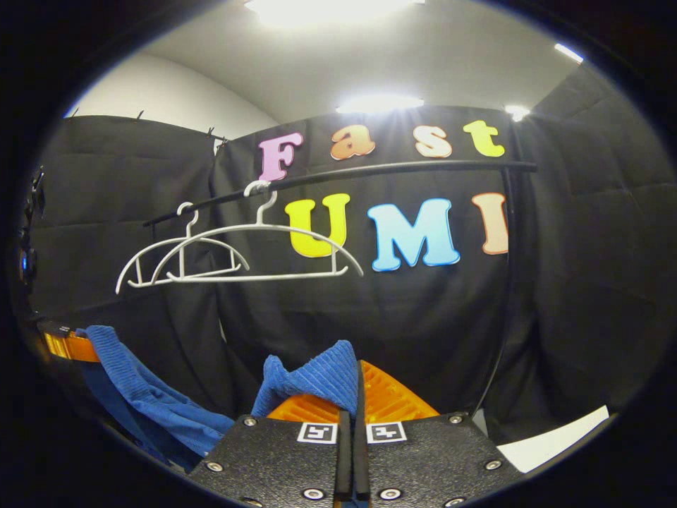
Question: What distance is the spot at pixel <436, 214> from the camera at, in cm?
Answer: 84.0 centimeters

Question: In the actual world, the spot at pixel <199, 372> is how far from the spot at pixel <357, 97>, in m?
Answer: 3.136 meters

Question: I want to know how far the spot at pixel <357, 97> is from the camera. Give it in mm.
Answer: 2079 millimeters

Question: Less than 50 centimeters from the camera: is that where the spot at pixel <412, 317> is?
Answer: no

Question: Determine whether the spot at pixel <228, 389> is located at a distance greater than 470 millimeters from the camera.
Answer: yes

